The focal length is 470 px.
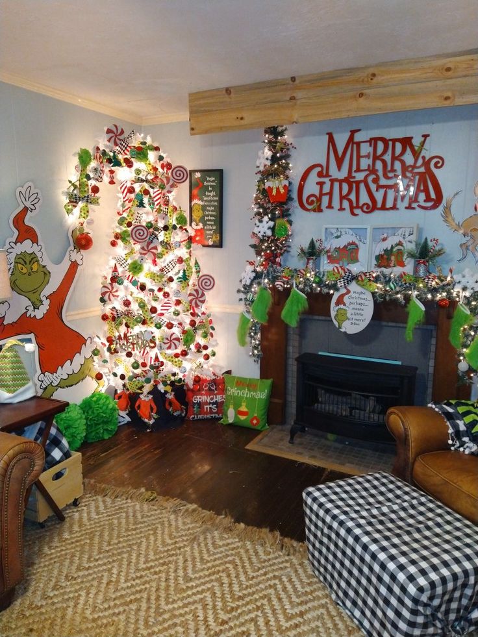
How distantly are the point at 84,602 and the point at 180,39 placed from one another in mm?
2756

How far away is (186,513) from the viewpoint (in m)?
2.71

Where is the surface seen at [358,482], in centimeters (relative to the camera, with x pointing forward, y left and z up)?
(231, -59, -81)

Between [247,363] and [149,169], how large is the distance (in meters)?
1.84

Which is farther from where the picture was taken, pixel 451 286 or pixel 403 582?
pixel 451 286

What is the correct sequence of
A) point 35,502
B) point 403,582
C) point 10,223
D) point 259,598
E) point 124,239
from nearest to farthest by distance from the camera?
point 403,582 → point 259,598 → point 35,502 → point 10,223 → point 124,239

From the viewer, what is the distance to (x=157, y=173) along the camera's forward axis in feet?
12.7

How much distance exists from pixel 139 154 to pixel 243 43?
1.50m

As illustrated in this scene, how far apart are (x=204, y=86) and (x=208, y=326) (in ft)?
6.26

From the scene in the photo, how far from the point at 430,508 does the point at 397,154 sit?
2364mm

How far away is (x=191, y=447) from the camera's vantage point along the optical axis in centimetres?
360

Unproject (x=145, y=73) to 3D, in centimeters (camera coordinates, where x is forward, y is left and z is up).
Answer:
(302, 60, 157)

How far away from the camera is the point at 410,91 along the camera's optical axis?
269 centimetres

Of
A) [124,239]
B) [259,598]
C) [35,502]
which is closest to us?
[259,598]

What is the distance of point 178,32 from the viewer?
7.75 ft

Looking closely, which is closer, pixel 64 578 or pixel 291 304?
pixel 64 578

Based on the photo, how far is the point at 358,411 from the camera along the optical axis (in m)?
3.47

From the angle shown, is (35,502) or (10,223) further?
(10,223)

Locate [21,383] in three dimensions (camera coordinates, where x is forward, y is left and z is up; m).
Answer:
(2.71, 1.26, -0.37)

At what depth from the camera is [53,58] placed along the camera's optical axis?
2.76m

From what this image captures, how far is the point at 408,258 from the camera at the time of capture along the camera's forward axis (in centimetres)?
332

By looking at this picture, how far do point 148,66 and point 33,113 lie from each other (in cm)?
96

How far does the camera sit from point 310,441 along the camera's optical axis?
369 centimetres
